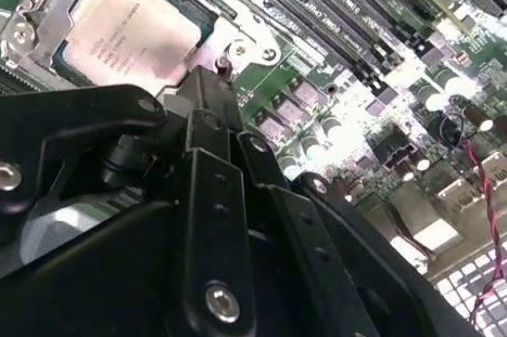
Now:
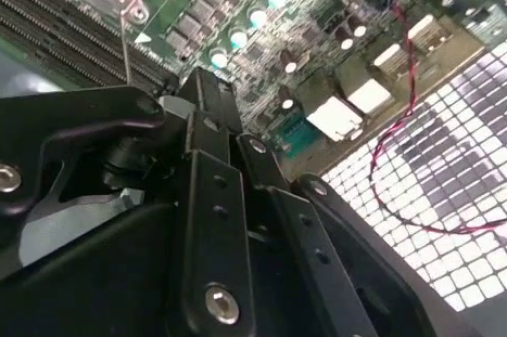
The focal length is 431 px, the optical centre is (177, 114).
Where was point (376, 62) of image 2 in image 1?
[440, 195]
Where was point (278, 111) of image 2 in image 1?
hidden
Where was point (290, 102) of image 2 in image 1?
hidden
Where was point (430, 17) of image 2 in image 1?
[498, 153]
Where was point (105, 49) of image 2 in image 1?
hidden
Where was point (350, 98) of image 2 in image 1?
[416, 236]
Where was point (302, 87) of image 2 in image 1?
hidden
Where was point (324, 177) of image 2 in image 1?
hidden
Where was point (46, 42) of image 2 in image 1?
hidden
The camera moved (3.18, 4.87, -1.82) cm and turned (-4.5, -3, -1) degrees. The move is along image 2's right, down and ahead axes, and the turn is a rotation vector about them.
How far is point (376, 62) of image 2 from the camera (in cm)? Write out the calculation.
Match in image 1: (440, 195)
Lens distortion: small
With the camera's turn undone = (440, 195) rotated by (4.5, 3, 1) degrees = (467, 167)
Shift in y = 167 - 62 = 105 px
Pixels from centre = 167 - 114 = 53 px
Depth = (focal length * move down - pixels from centre * move ahead) / shift = (431 * 4.87 - 53 * (-1.82)) / 105 = (2098.97 - (-96.46)) / 105 = 2195.43 / 105 = 20.9 cm
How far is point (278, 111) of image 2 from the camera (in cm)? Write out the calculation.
Match in image 1: hidden, so can't triangulate
Estimated depth: about 24.4 cm
